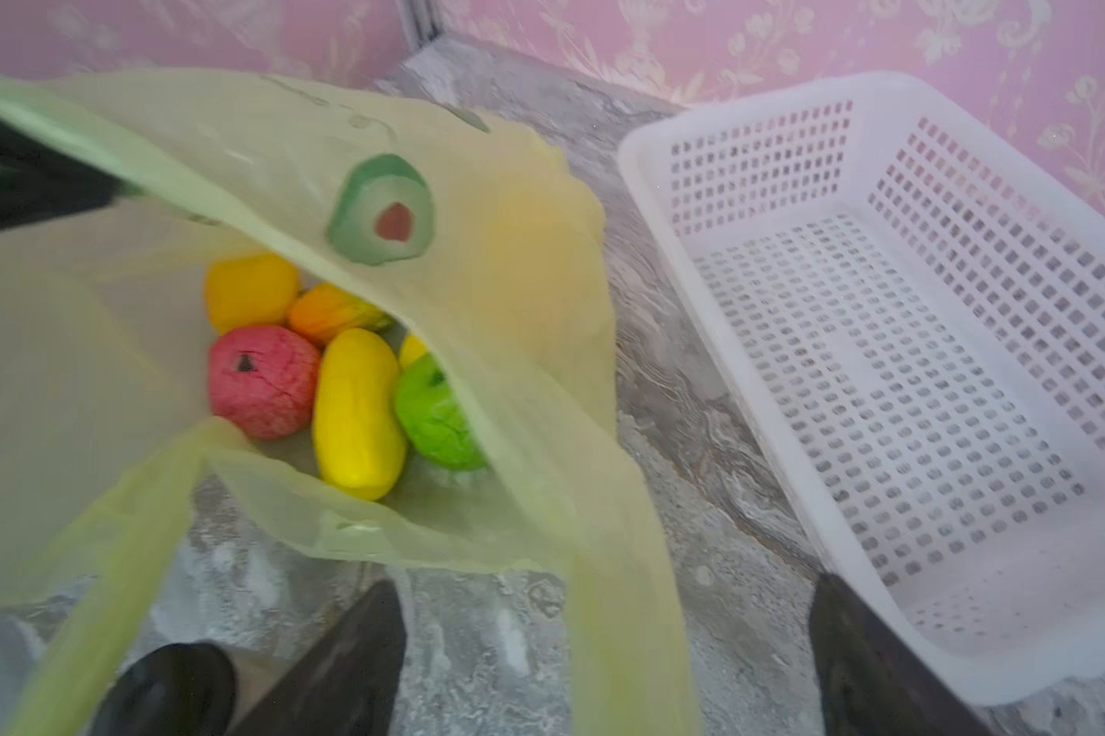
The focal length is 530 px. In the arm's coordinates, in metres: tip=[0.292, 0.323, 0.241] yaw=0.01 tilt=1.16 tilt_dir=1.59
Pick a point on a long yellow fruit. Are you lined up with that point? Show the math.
Long yellow fruit: at (355, 429)
Spot straight below the gripper: (605, 713)
Error right in the image ≈ -0.149 m
Error up in the image ≈ 0.127 m
Image right, in the arm's axes = (cos(yaw), sin(yaw)) = (cos(0.01), sin(0.01)) = (1.000, 0.010)
Image up, in the arm's axes = (-sin(yaw), cos(yaw)) = (-0.010, 1.000)
Move = error right × image right + error up × image up = -0.149 × (1.000, 0.010) + 0.127 × (-0.010, 1.000) = (-0.150, 0.126) m
New position = tip + move = (0.292, 0.323) + (-0.150, 0.126) = (0.142, 0.449) m
Length of the move = √((-0.150)² + 0.126²) = 0.196 m
Lined up (within 0.02 m)? 0.196 ≥ 0.02, so no
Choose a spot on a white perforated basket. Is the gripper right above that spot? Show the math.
White perforated basket: at (1055, 459)
Spot straight below the gripper: (605, 713)
Error right in the image ≈ 0.295 m
Error up in the image ≈ 0.125 m
Image right, in the arm's axes = (cos(yaw), sin(yaw)) = (cos(0.01), sin(0.01)) = (1.000, 0.010)
Image up, in the arm's axes = (-sin(yaw), cos(yaw)) = (-0.010, 1.000)
Move = error right × image right + error up × image up = 0.295 × (1.000, 0.010) + 0.125 × (-0.010, 1.000) = (0.294, 0.128) m
New position = tip + move = (0.292, 0.323) + (0.294, 0.128) = (0.586, 0.451) m
Length of the move = √(0.294² + 0.128²) = 0.321 m
Lined up (within 0.02 m)? 0.321 ≥ 0.02, so no
